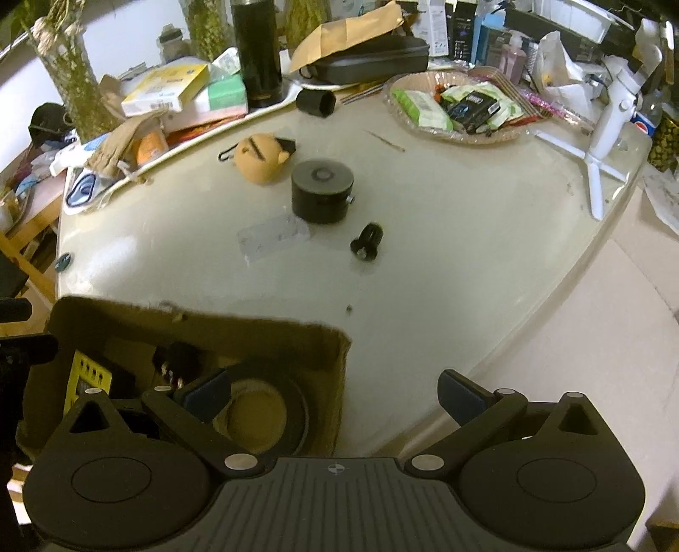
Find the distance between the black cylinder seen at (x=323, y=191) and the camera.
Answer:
27.1 centimeters
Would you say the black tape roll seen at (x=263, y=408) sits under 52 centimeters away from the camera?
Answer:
yes
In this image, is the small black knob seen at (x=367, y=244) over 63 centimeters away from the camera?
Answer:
no
